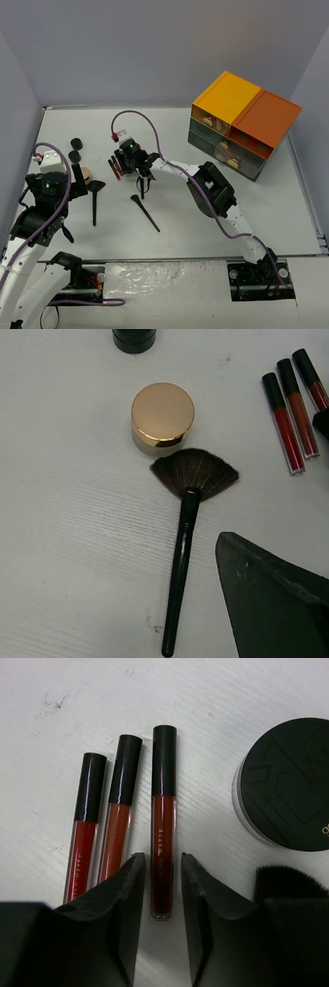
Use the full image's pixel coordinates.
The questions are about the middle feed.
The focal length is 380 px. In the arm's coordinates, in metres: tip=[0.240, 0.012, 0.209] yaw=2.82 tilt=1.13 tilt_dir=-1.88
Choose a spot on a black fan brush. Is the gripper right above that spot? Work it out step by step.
Black fan brush: at (185, 518)
Spot straight below the gripper: (119, 569)
Offset right in the image ≈ 0.060 m
Offset up in the image ≈ 0.044 m
Image right, in the arm's axes = (cos(yaw), sin(yaw)) = (cos(2.82), sin(2.82)) = (-0.949, 0.316)
Image up, in the arm's axes = (-sin(yaw), cos(yaw)) = (-0.316, -0.949)
Move = offset right × image right + offset up × image up = 0.060 × (-0.949, 0.316) + 0.044 × (-0.316, -0.949) = (-0.071, -0.023) m
Target = tip + move = (0.240, 0.012) + (-0.071, -0.023) = (0.169, -0.011) m
Distance to move = √((-0.071)² + (-0.023)²) = 0.075 m
Lined up (within 0.02 m)? 0.075 ≥ 0.02, so no
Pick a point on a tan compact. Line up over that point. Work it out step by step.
Tan compact: at (162, 416)
Spot straight below the gripper: (119, 569)
Offset right in the image ≈ 0.037 m
Offset up in the image ≈ 0.126 m
Image right, in the arm's axes = (cos(yaw), sin(yaw)) = (cos(2.82), sin(2.82)) = (-0.949, 0.316)
Image up, in the arm's axes = (-sin(yaw), cos(yaw)) = (-0.316, -0.949)
Move = offset right × image right + offset up × image up = 0.037 × (-0.949, 0.316) + 0.126 × (-0.316, -0.949) = (-0.075, -0.108) m
Target = tip + move = (0.240, 0.012) + (-0.075, -0.108) = (0.165, -0.096) m
Distance to move = √((-0.075)² + (-0.108)²) = 0.131 m
Lined up before the move (within 0.02 m)? 0.131 ≥ 0.02, so no
